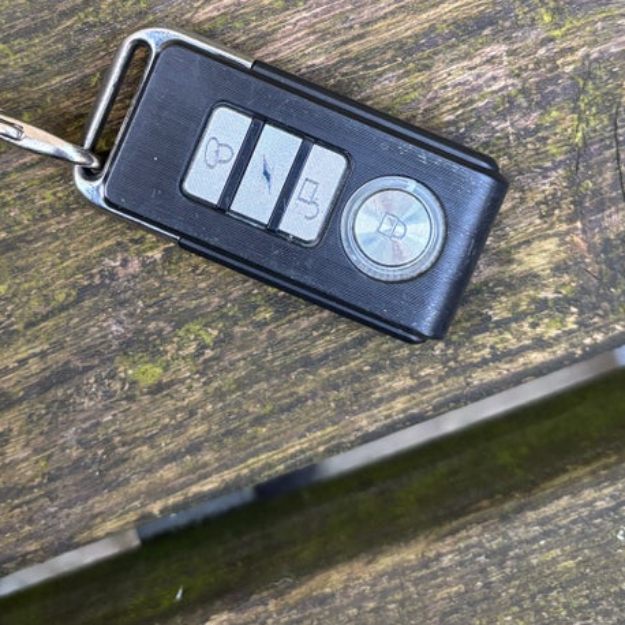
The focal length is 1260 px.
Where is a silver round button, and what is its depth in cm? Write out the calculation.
Pixel: (393, 228)
Opposite edges: (370, 276), (415, 182)
Size in pixels = √((415 - 370)² + (276 - 182)²) = 104 px
Real size ≈ 1.6 cm
Depth = focal length × real size / size in pixels = 1260 × 1.6 / 104 = 19.4 cm
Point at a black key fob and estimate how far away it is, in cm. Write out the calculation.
Pixel: (292, 184)
Opposite edges: (100, 98), (476, 258)
Size in pixels = √((476 - 100)² + (258 - 98)²) = 409 px
Real size ≈ 6.3 cm
Depth = focal length × real size / size in pixels = 1260 × 6.3 / 409 = 19.4 cm
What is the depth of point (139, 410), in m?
0.205
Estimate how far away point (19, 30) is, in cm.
20.3
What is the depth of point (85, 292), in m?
0.204
